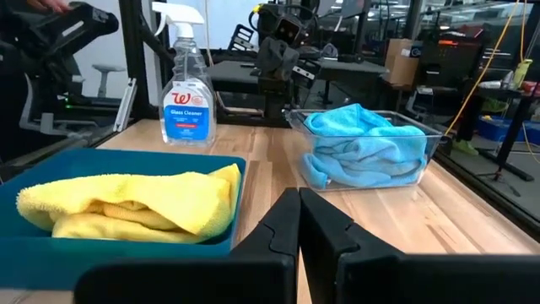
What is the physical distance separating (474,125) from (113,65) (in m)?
4.066

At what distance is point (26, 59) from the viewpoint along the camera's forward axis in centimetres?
66.7

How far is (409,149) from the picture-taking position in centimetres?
46.0

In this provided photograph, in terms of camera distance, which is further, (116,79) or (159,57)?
(116,79)

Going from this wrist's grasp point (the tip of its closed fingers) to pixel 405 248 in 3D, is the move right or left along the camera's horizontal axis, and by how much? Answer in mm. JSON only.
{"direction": "right", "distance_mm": 155}

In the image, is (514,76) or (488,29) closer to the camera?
(488,29)

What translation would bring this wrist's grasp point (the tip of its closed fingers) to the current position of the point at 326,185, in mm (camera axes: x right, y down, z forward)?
(79, 36, 358)

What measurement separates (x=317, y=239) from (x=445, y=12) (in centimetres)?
430.2

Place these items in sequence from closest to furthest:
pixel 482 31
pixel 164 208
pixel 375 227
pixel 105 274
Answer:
pixel 105 274
pixel 164 208
pixel 375 227
pixel 482 31

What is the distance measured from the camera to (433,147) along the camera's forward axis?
47.5 centimetres

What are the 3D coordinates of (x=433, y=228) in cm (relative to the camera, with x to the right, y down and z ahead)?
(22.6, 10.7, 38.7)

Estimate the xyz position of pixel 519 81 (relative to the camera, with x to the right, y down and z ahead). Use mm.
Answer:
(2561, -752, 2836)

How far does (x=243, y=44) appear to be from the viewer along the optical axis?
1.738 ft

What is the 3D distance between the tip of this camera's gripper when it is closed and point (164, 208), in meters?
0.201

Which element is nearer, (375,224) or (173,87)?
(375,224)

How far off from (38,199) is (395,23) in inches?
151.35

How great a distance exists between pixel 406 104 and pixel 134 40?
258.3cm

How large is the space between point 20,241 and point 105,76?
267.4 centimetres

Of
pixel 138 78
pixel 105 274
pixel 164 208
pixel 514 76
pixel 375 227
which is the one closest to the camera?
pixel 105 274

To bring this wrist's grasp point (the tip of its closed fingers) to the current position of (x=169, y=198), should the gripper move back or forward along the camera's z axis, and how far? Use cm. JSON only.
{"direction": "forward", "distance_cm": 17.0}

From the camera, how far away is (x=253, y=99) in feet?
3.802

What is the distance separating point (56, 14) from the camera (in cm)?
73.4

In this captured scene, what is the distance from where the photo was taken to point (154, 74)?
75.5cm

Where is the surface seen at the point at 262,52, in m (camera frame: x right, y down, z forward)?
(-0.022, -0.186, 0.505)

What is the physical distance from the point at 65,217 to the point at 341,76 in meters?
1.016

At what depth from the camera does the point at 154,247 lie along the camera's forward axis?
0.229 m

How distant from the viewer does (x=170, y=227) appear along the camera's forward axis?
278 millimetres
